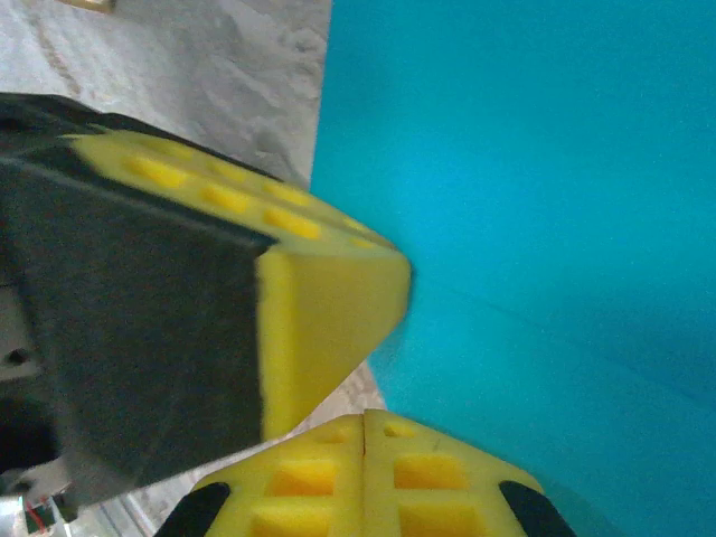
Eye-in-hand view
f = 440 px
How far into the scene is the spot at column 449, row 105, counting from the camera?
Roughly 8.3 cm

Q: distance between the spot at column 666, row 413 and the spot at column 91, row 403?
Roughly 8.9 cm

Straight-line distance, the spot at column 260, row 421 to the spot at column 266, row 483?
Roughly 1.0 cm

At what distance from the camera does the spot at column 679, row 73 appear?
Roughly 6.1 cm

